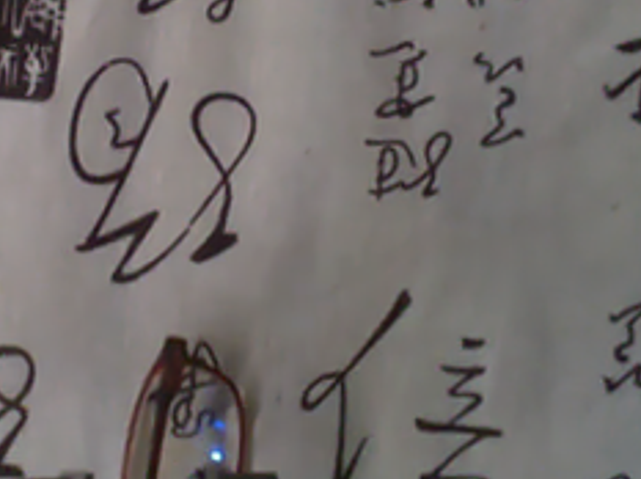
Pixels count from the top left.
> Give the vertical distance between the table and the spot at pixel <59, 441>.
Roughly 0 millimeters.
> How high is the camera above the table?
Roughly 280 millimeters.
